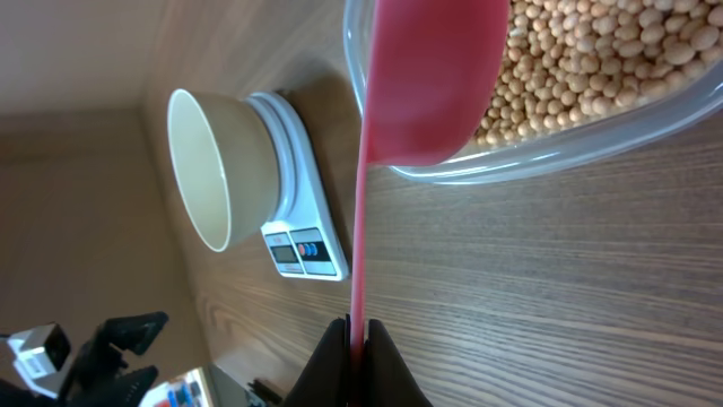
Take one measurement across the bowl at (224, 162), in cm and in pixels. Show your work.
Physical span ≈ 13.6 cm
Edge pixels: (207, 94), (243, 237)
Apparent span = √((243 − 207)² + (237 − 94)²) = 147 px
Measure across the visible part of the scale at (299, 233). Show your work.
Physical span ≈ 21.4 cm
Edge pixels: (257, 92), (313, 278)
Apparent span = √((313 − 257)² + (278 − 92)²) = 194 px
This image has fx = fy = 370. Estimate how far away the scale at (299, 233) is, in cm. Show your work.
Distance = focal length × physical span / apparent span = 370 × 21.4 / 194 = 40.8 cm
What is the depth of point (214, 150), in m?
0.44
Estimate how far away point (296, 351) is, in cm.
55.7
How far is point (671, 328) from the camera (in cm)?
17.7
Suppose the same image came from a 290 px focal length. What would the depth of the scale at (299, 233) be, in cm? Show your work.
Distance = focal length × physical span / apparent span = 290 × 21.4 / 194 = 32.0 cm
